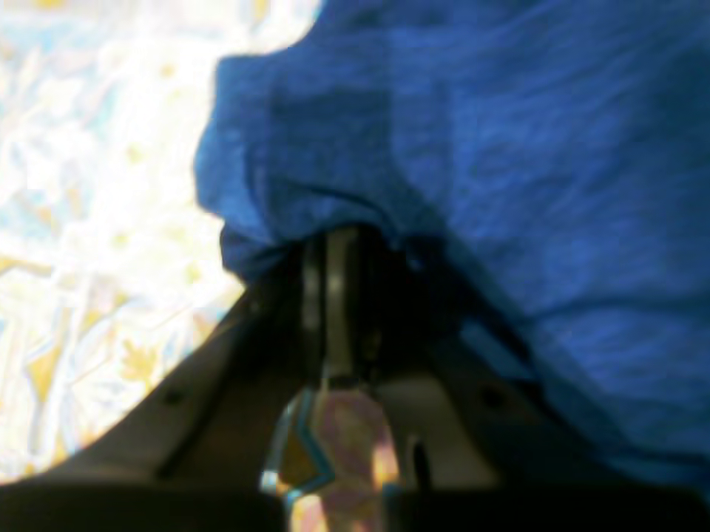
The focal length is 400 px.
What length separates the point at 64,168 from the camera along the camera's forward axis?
0.521 ft

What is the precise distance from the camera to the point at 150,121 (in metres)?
0.156

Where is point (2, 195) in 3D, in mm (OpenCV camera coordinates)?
(-147, -29, 161)

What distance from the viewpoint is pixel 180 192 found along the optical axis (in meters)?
0.153

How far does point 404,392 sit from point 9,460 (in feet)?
0.570

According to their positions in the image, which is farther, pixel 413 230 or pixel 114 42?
pixel 114 42

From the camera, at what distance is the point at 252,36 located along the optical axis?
152 mm

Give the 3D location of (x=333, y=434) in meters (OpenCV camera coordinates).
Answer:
(-0.008, 0.060, 0.141)

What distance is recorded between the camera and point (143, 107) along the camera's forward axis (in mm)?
156

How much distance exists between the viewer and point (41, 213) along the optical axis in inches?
6.26

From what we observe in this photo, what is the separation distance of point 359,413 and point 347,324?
6.4 centimetres

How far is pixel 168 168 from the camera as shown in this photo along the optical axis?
0.154 metres

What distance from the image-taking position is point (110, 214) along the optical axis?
15.6cm

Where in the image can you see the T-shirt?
(528, 184)

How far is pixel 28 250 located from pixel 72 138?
4.9 cm

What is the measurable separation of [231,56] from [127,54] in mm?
45

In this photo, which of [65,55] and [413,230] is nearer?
[413,230]
